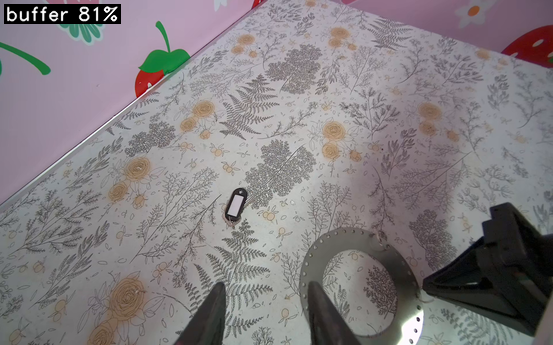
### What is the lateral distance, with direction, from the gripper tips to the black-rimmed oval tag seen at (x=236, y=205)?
Left: 4.2 centimeters.

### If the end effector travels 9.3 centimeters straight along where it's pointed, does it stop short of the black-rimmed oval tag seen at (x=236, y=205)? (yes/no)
Yes.

